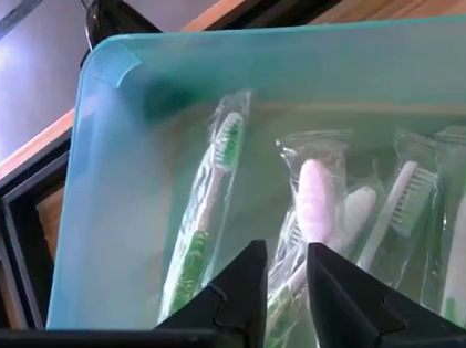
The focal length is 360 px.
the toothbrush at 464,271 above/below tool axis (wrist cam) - down: 2.3cm
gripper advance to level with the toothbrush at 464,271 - 3.3cm
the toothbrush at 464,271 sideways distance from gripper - right: 7.8cm
